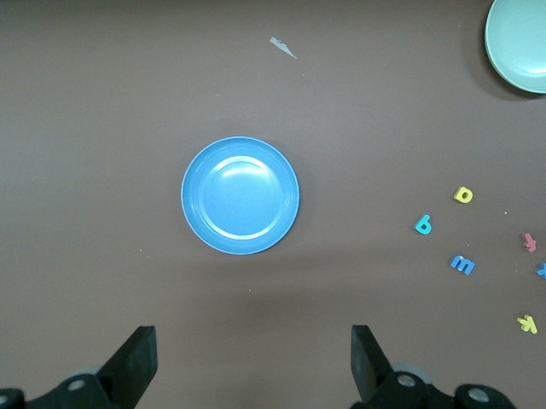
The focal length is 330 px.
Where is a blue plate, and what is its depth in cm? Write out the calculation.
Location: (240, 193)
Opposite edges: (214, 143), (266, 248)
Size in the image = sqrt((266 - 214)^2 + (248 - 143)^2) = 117 px
Real size ≈ 19.6 cm
Distance = focal length * real size / size in the image = 330 * 19.6 / 117 = 55.3 cm
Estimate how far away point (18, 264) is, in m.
0.595
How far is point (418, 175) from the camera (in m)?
0.565
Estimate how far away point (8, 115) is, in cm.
57.5
